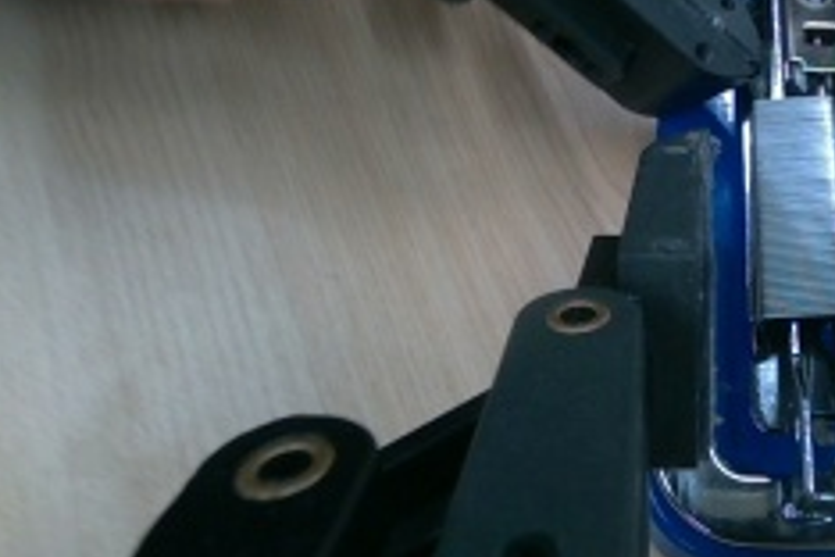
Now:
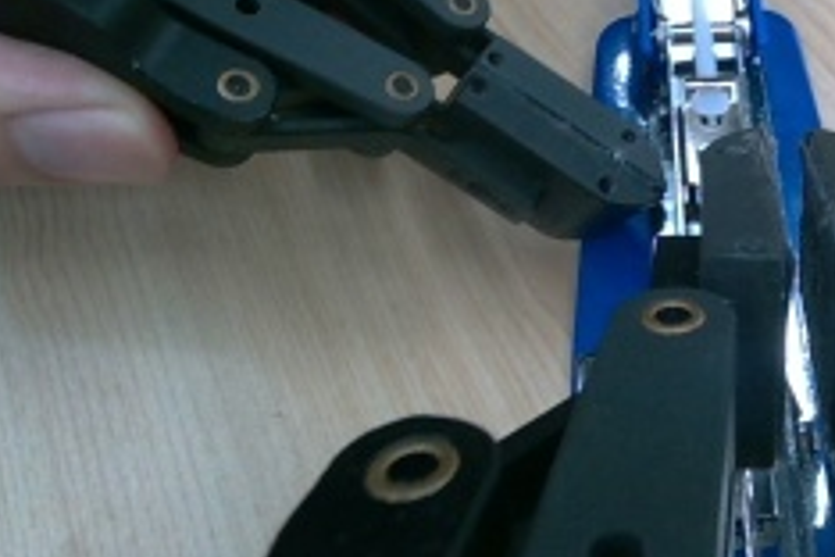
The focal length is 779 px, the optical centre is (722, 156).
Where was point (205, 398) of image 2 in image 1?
[257, 252]
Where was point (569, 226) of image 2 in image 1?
[651, 100]
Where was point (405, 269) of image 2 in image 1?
[467, 138]
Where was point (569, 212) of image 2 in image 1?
[657, 81]
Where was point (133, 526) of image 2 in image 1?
[185, 374]
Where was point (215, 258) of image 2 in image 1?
[268, 111]
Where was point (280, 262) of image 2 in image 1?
[336, 120]
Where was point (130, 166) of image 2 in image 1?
out of view
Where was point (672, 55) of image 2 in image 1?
out of view
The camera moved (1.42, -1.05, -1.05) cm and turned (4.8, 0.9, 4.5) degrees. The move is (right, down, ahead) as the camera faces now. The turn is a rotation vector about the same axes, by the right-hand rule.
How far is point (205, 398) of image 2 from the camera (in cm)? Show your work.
In image 1: (257, 252)
Lens distortion: small
Without the rotation = (257, 252) rotated by (-4.8, -0.9, -4.5) degrees = (244, 358)
Disparity in y = 358 - 398 = -40 px
Pixels from centre = 358 - 156 = 202 px
Depth = (focal length * move down - pixels from centre * move ahead) / disparity = (779 * (-1.05) - 202 * (-1.05)) / (-40) = (-817.95 - (-212.1)) / (-40) = -605.85 / (-40) = 15.1 cm
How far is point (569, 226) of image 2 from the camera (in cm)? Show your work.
In image 1: (651, 100)
Lens distortion: small
Without the rotation = (651, 100) rotated by (-4.8, -0.9, -4.5) degrees = (637, 171)
Disparity in x = 637 - 569 = 68 px
Pixels from centre = 637 - 722 = -85 px
Depth = (focal length * move right - pixels from centre * move ahead) / disparity = (779 * 1.42 - (-85) * (-1.05)) / 68 = (1106.18 - 89.25) / 68 = 1016.93 / 68 = 15.0 cm
